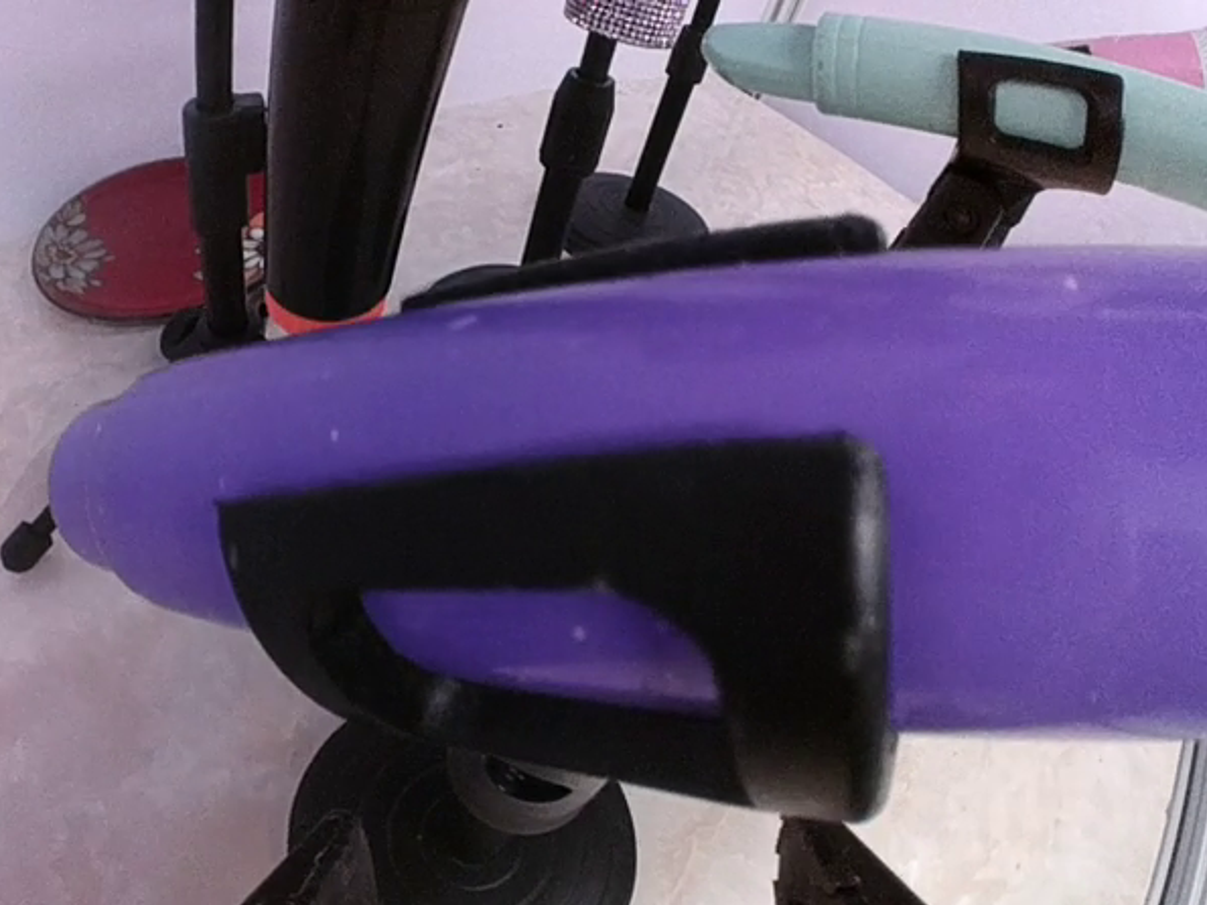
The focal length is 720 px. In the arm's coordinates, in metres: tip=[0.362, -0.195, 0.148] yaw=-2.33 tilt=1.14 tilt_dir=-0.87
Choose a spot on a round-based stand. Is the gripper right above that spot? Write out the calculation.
Round-based stand: at (477, 901)
Going straight down, the gripper lands at: (576, 842)
Offset right in the image ≈ -0.002 m
Offset up in the image ≈ 0.002 m
Image right, in the arm's axes = (cos(yaw), sin(yaw)) = (cos(-2.33), sin(-2.33)) = (-0.688, -0.725)
Image up, in the arm's axes = (-sin(yaw), cos(yaw)) = (0.725, -0.688)
Move = offset right × image right + offset up × image up = -0.002 × (-0.688, -0.725) + 0.002 × (0.725, -0.688) = (0.003, 0.000) m
New position = tip + move = (0.362, -0.195) + (0.003, 0.000) = (0.365, -0.195) m
Distance to move = √(0.003² + 0.000²) = 0.003 m
Lined up (within 0.02 m)? 0.003 < 0.02, so yes
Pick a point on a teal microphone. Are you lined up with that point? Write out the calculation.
Teal microphone: at (875, 70)
Going straight down, the gripper lands at: (576, 842)
Offset right in the image ≈ 0.069 m
Offset up in the image ≈ 0.162 m
Image right, in the arm's axes = (cos(yaw), sin(yaw)) = (cos(-2.33), sin(-2.33)) = (-0.688, -0.725)
Image up, in the arm's axes = (-sin(yaw), cos(yaw)) = (0.725, -0.688)
Move = offset right × image right + offset up × image up = 0.069 × (-0.688, -0.725) + 0.162 × (0.725, -0.688) = (0.070, -0.161) m
New position = tip + move = (0.362, -0.195) + (0.070, -0.161) = (0.432, -0.356) m
Distance to move = √(0.070² + (-0.161)²) = 0.176 m
Lined up (within 0.02 m)? 0.176 ≥ 0.02, so no
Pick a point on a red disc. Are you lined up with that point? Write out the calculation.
Red disc: at (116, 258)
Going straight down, the gripper lands at: (576, 842)
Offset right in the image ≈ -0.220 m
Offset up in the image ≈ 0.284 m
Image right, in the arm's axes = (cos(yaw), sin(yaw)) = (cos(-2.33), sin(-2.33)) = (-0.688, -0.725)
Image up, in the arm's axes = (-sin(yaw), cos(yaw)) = (0.725, -0.688)
Move = offset right × image right + offset up × image up = -0.220 × (-0.688, -0.725) + 0.284 × (0.725, -0.688) = (0.357, -0.036) m
New position = tip + move = (0.362, -0.195) + (0.357, -0.036) = (0.719, -0.231) m
Distance to move = √(0.357² + (-0.036)²) = 0.359 m
Lined up (within 0.02 m)? 0.359 ≥ 0.02, so no
